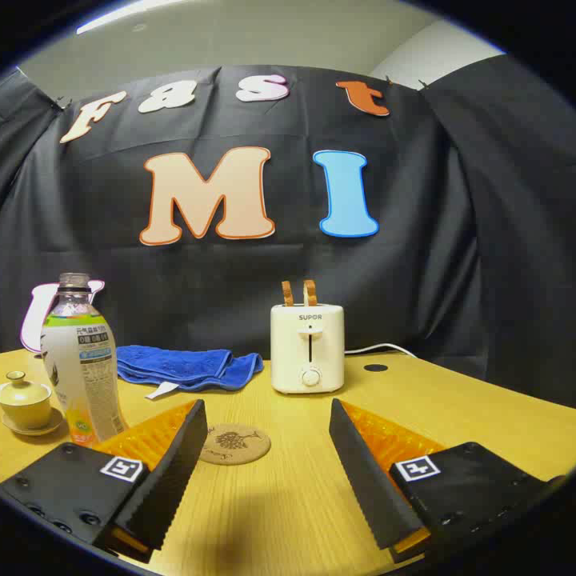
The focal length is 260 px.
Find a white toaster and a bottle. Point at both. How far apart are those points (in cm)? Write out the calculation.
White toaster: at (308, 326), depth ≈ 40.9 cm
Bottle: at (77, 338), depth ≈ 14.2 cm
Gap across the image ≈ 19.9 cm
Depth gap = 40.9 - 14.2 = 26.7 cm
Straight-line distance = √(gap across the image² + depth gap²) = √(19.9² + 26.7²) = 33.3 cm
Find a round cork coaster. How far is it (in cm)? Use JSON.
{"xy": [237, 445], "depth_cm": 26.6}
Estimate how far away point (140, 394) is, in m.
0.424
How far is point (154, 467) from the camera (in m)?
0.069
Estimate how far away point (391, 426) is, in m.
0.103
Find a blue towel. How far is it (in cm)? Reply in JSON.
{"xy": [198, 370], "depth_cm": 54.0}
